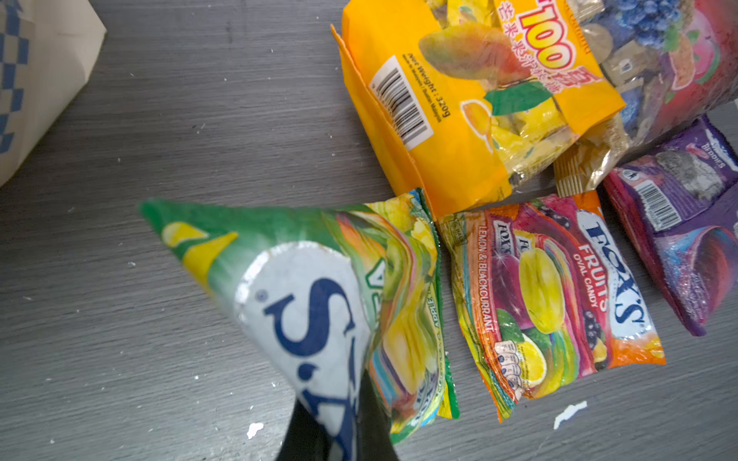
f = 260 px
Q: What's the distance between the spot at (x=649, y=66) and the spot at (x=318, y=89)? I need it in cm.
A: 24.3 centimeters
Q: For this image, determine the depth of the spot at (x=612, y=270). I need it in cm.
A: 19.0 centimeters
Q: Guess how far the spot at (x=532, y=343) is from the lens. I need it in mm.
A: 169 millimeters
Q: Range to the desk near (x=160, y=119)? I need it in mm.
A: 190 millimeters
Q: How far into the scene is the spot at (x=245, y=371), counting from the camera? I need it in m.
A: 0.174 meters
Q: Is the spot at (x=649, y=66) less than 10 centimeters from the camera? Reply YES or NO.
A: NO
